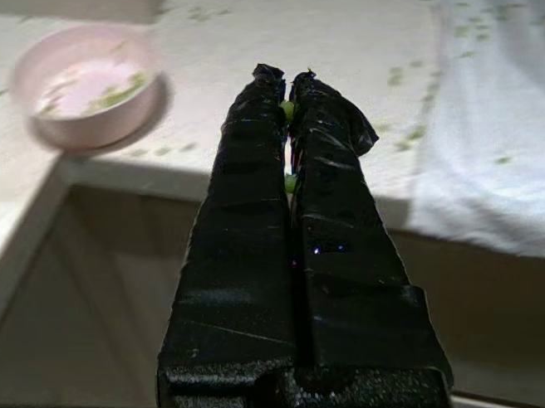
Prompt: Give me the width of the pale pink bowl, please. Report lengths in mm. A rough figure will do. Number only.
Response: 115

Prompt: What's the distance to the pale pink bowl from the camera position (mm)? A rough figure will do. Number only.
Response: 476

